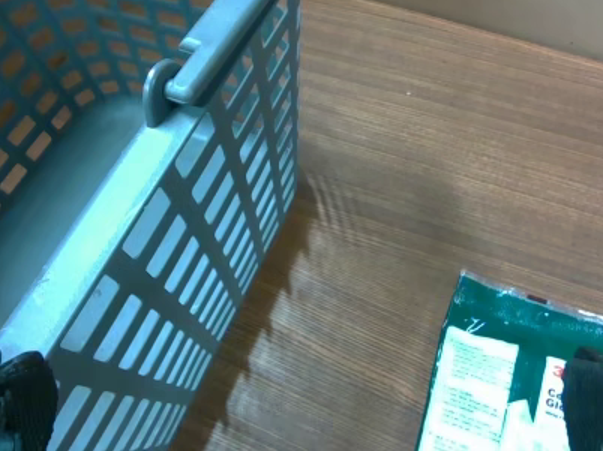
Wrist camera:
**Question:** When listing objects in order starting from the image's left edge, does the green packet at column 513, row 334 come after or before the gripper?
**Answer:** after

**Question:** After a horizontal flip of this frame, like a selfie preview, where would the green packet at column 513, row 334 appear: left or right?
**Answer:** left

